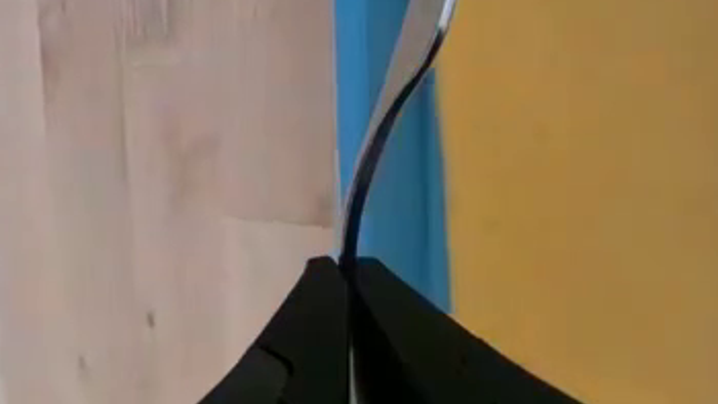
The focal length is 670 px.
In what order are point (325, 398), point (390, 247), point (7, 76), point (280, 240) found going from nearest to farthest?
point (325, 398) < point (390, 247) < point (280, 240) < point (7, 76)

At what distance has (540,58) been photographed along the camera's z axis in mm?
189

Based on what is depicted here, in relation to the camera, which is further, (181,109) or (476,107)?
(181,109)

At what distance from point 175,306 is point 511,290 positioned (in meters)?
0.140

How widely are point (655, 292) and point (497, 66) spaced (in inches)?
2.92

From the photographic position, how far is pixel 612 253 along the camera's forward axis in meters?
0.192

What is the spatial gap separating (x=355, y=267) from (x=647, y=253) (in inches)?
4.53

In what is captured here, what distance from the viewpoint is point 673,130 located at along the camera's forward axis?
180 millimetres

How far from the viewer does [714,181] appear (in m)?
0.179

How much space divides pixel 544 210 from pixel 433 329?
0.409ft

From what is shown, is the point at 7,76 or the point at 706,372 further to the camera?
the point at 7,76

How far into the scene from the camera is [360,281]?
97mm

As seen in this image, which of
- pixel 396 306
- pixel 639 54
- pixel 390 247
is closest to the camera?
pixel 396 306

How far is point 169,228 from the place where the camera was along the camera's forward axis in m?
0.264

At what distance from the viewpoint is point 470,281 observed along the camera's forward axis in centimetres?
20.8

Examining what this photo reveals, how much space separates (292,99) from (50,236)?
14.7 centimetres

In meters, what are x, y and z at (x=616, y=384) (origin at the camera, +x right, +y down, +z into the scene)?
(0.070, 0.050, 0.197)

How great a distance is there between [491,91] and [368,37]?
0.127 feet

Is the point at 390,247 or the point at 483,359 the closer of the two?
the point at 483,359

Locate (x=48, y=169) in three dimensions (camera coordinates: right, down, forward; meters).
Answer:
(-0.141, -0.015, 0.287)

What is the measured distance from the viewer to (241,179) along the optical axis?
244mm

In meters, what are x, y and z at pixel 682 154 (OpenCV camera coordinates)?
(0.082, -0.012, 0.180)

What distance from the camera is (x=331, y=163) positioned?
0.747 feet
